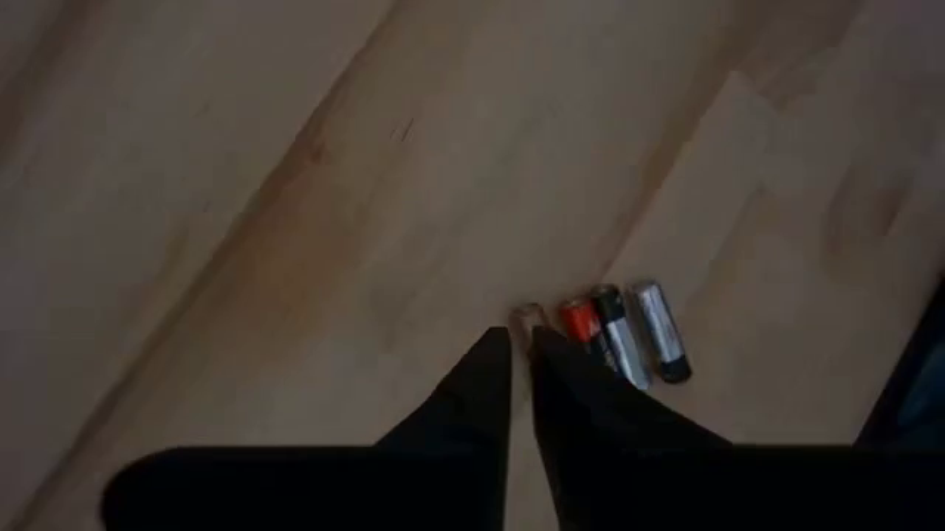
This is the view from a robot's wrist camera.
Looking at this frame, how far are the fingertips from the Duracell battery at [579, 314], in cm?
About 10.5 cm from the Duracell battery at [579, 314].
